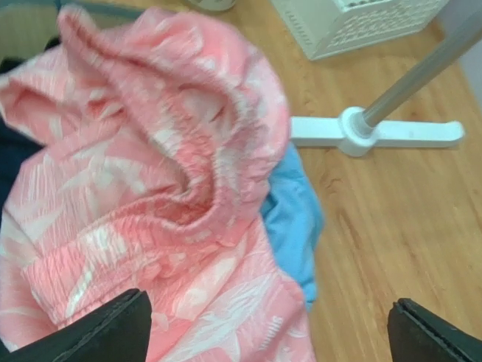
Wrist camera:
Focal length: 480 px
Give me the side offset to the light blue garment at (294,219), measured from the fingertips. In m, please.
right by 0.018 m
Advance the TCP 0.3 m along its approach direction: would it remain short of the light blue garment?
no
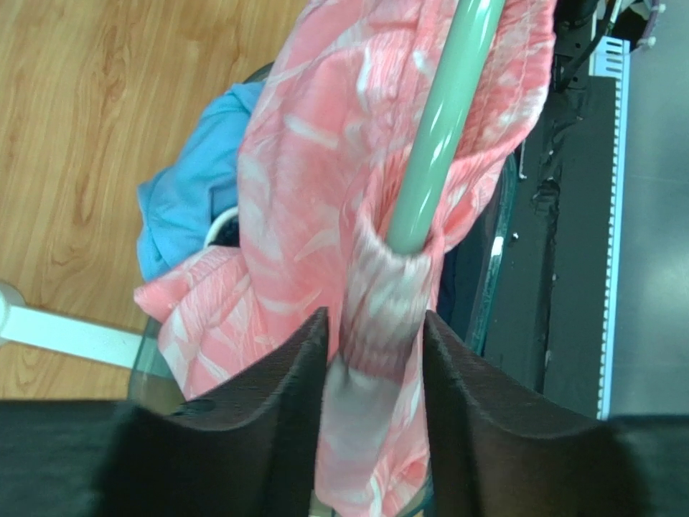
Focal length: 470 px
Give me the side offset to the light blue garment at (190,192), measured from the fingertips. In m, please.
left by 0.141 m
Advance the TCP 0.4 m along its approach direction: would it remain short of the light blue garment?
no
